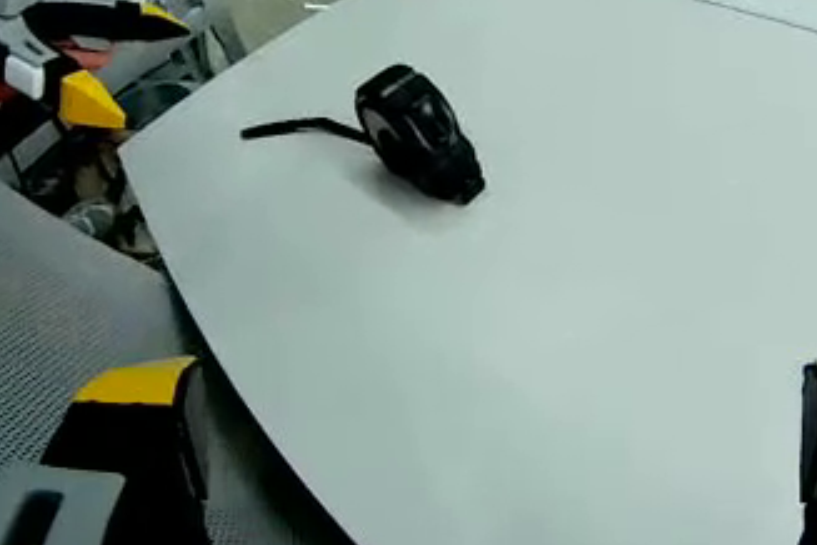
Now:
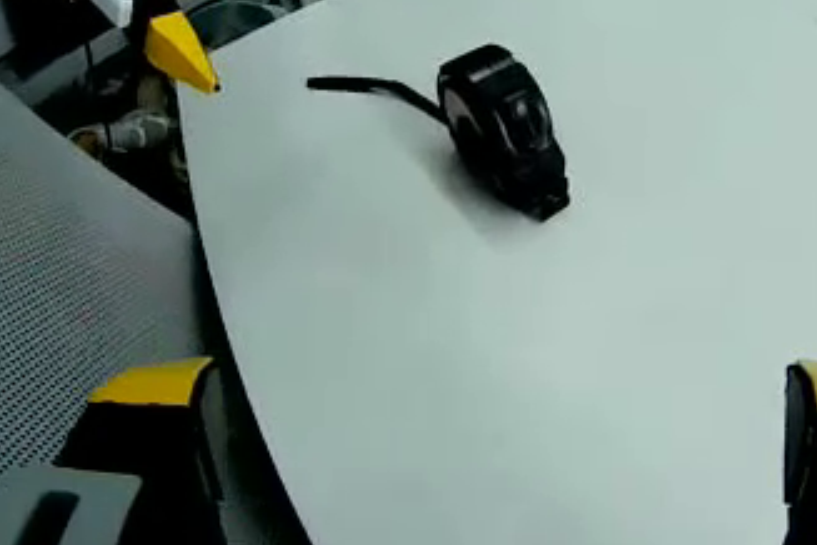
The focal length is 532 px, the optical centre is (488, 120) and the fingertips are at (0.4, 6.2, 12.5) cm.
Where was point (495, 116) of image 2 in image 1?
[408, 120]
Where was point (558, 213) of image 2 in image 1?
[477, 195]
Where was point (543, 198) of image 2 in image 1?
[462, 184]
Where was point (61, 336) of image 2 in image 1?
[76, 374]
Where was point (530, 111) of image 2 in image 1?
[436, 111]
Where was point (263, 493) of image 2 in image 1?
[280, 493]
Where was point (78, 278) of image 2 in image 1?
[80, 331]
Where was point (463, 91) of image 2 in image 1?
[378, 106]
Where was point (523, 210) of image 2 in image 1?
[447, 199]
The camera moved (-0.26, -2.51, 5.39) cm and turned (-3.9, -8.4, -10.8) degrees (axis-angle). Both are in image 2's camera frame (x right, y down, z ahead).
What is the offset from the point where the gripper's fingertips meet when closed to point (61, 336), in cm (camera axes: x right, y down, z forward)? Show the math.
Same point in image 1: (76, 374)
Lens distortion: too large to triangulate
Estimated depth: about 18.0 cm
Right of the camera: about -20.9 cm
Down from the camera: about 10.5 cm
Offset = (right, down, depth) - fingertips = (-20.9, 10.5, 18.0) - (0.4, 6.2, 12.5) = (-21.3, 4.3, 5.5) cm
Would the fingertips close on that exact spot? no
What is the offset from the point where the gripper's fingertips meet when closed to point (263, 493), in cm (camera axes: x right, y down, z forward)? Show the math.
Same point in image 1: (280, 493)
Lens distortion: too large to triangulate
Estimated depth: about 21.2 cm
Right of the camera: about -12.0 cm
Down from the camera: about 19.8 cm
Offset = (right, down, depth) - fingertips = (-12.0, 19.8, 21.2) - (0.4, 6.2, 12.5) = (-12.4, 13.6, 8.7) cm
Would the fingertips close on that exact spot? no
